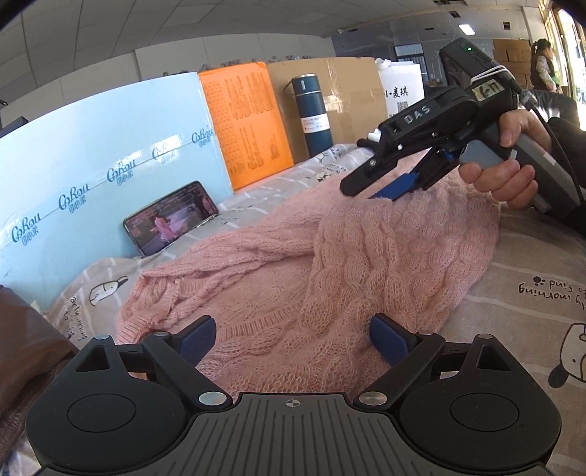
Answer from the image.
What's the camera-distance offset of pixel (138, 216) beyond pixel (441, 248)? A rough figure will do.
It's 18 cm deeper.
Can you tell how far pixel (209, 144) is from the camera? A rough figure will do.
It's about 48 cm away.
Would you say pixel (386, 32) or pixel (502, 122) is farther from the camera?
Pixel (386, 32) is more distant.
